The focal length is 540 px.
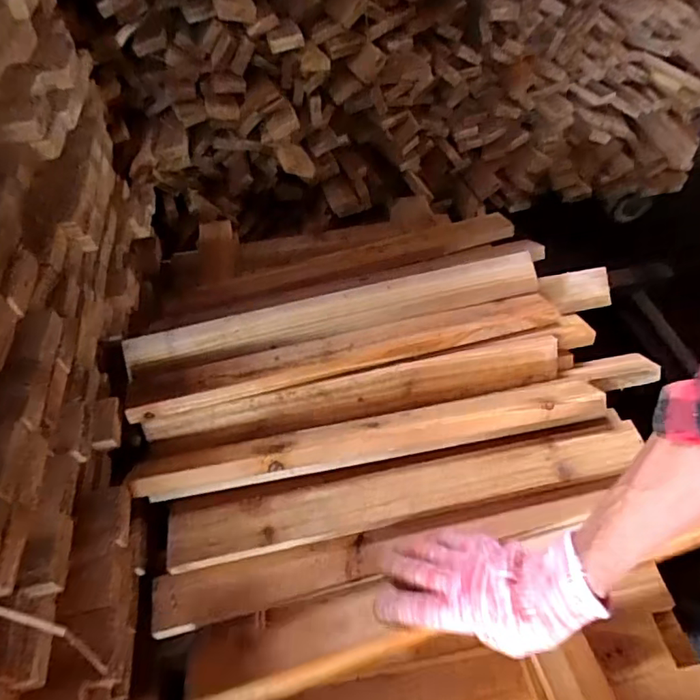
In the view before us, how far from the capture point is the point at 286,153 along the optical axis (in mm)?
956

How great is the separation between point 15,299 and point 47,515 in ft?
0.520

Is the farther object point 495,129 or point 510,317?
point 495,129

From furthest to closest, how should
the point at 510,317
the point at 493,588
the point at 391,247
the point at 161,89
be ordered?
the point at 161,89, the point at 391,247, the point at 510,317, the point at 493,588

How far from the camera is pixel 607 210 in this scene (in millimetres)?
1404

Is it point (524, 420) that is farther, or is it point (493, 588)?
point (524, 420)

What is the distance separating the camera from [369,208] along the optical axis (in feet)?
3.597

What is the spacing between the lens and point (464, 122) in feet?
3.576

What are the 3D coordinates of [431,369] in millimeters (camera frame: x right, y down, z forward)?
(93, 22, 609)

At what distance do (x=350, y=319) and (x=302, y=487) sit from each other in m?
0.201

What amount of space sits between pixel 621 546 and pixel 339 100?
0.804 meters

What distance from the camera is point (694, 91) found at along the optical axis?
104.2 cm

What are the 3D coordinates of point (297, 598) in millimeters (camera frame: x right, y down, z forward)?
(-50, 241, 532)

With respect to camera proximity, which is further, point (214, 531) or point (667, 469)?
point (214, 531)

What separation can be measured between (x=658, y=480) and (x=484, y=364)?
9.86 inches

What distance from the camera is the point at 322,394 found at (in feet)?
1.963

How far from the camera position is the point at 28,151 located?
0.487 metres

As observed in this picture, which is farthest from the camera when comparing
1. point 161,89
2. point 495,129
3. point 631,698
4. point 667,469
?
point 495,129

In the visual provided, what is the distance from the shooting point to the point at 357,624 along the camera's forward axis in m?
0.483

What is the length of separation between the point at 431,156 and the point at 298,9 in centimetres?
40.9

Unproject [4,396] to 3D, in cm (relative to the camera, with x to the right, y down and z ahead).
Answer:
(-23.8, 3.2, 38.0)

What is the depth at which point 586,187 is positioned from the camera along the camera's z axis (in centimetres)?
118.7

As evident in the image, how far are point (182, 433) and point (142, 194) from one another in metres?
0.419
